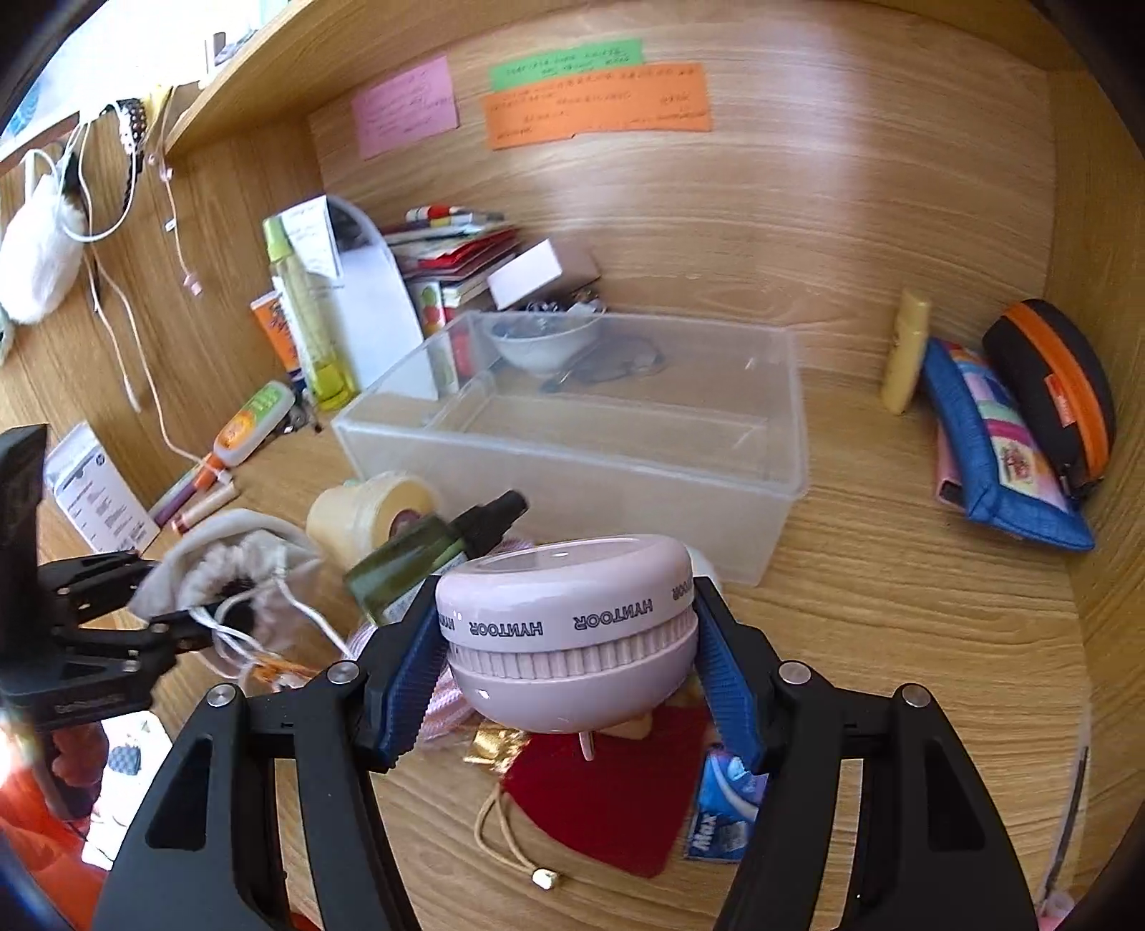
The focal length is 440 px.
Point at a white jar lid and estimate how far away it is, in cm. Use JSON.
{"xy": [582, 593], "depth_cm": 7.7}
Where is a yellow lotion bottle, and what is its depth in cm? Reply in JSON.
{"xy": [912, 324], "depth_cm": 23.9}
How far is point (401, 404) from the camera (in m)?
0.293
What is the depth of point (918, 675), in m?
0.147
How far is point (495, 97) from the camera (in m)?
0.295
